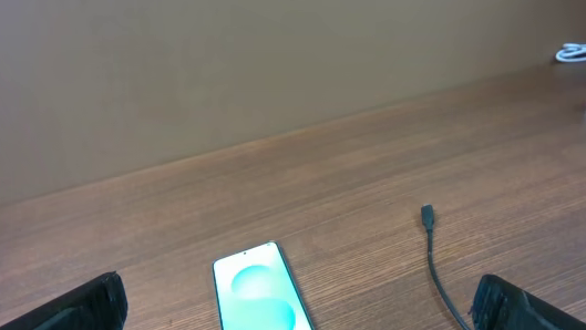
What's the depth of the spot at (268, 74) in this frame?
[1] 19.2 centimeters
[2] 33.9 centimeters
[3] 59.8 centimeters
3
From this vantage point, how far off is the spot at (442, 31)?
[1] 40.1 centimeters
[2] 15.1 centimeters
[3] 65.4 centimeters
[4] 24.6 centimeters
3
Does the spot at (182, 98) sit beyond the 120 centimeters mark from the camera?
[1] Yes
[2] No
2
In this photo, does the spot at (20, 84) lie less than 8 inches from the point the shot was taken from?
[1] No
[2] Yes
1
